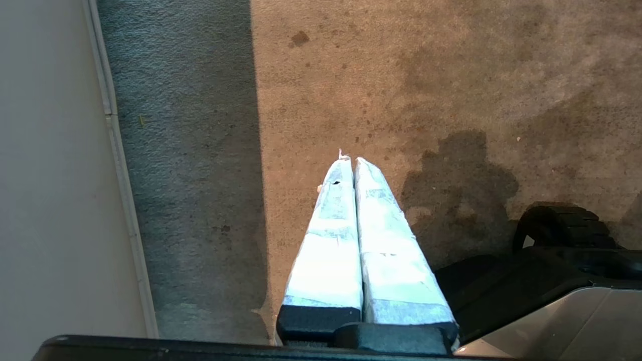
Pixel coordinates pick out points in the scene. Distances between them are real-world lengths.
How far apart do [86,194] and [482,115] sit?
0.52 metres

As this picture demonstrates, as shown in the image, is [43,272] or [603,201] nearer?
[43,272]

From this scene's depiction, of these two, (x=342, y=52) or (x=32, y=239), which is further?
(x=342, y=52)

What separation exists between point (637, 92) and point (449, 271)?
1.266 feet

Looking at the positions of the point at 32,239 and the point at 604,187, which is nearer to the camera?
the point at 32,239

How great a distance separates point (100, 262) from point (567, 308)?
45.4cm

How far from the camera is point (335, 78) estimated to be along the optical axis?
0.49 m

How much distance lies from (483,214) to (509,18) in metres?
0.30

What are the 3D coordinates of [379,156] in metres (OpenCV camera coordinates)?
(0.095, -0.051, 0.523)

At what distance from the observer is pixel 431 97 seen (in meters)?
0.49

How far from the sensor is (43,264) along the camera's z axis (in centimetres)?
25.8

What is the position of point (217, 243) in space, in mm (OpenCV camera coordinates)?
(-178, 96, 574)

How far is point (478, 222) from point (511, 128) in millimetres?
160

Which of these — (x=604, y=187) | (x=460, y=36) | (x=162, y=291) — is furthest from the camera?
(x=162, y=291)

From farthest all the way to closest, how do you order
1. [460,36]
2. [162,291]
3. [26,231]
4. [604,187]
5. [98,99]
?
[162,291] → [604,187] → [460,36] → [98,99] → [26,231]

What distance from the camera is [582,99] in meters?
0.48

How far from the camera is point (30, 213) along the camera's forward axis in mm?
246

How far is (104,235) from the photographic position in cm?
33.8

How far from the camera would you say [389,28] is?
0.47m

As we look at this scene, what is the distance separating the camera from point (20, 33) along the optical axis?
240 mm

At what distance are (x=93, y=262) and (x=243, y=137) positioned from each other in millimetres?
274

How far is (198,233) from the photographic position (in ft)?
1.87

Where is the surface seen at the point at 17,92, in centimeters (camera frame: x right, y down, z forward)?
(-21.9, -7.1, 23.7)
